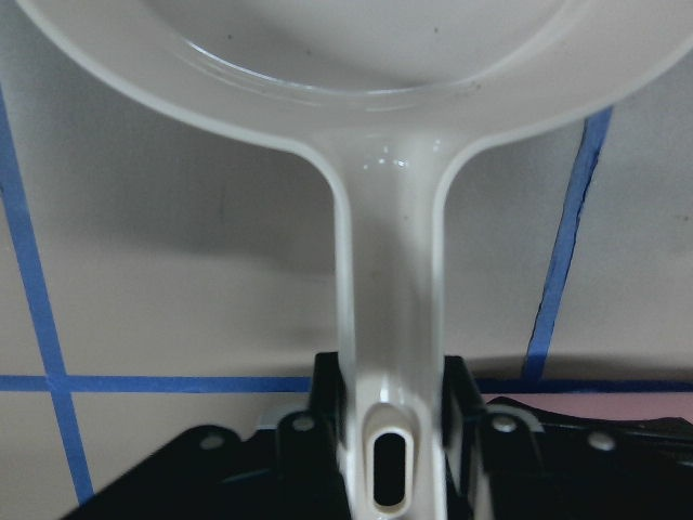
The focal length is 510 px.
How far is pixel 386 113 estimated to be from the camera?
17.9 centimetres

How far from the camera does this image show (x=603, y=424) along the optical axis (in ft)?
0.817

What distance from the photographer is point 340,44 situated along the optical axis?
189 mm

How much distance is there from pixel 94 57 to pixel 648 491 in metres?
0.163

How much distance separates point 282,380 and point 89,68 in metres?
0.169

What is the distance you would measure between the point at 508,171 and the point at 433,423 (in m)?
0.118

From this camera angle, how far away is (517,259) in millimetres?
236

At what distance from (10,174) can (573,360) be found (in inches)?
10.79

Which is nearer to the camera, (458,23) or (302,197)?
(458,23)

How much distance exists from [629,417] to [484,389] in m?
0.080

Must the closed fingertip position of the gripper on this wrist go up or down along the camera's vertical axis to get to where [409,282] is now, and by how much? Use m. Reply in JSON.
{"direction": "up", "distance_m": 0.032}

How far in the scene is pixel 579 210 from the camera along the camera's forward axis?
229 mm

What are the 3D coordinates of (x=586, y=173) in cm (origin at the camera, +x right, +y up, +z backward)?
(10.1, 3.7, -22.1)

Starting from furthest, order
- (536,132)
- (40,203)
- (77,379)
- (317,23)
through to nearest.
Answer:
(77,379) → (40,203) → (317,23) → (536,132)

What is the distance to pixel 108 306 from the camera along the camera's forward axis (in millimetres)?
233

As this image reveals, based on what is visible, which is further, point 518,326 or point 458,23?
point 518,326

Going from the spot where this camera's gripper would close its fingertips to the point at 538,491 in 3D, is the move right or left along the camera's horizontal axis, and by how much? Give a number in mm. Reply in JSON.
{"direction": "right", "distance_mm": 17}

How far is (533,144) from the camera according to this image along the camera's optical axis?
0.215 meters

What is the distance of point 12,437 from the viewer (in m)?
0.260

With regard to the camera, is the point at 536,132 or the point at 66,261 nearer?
the point at 536,132

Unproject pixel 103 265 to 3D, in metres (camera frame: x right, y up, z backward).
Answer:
(-0.112, -0.003, -0.225)

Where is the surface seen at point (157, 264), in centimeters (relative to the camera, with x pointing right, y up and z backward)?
(-8.9, -0.3, -22.7)

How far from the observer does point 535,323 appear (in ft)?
0.826

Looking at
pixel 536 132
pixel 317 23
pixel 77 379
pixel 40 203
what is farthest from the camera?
pixel 77 379

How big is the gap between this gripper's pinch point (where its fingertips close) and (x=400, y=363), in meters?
0.010

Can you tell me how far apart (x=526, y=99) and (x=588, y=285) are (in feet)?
0.393

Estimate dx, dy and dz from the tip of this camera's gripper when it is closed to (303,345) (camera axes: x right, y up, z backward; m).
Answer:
(-0.037, -0.004, -0.089)
